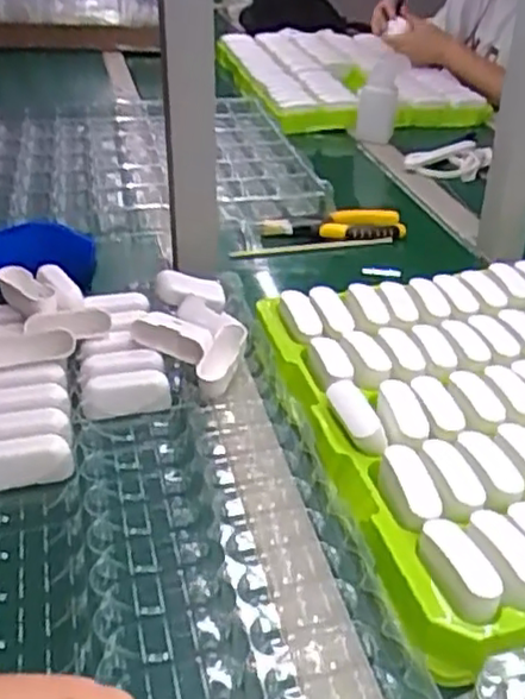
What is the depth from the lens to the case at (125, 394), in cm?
58.3
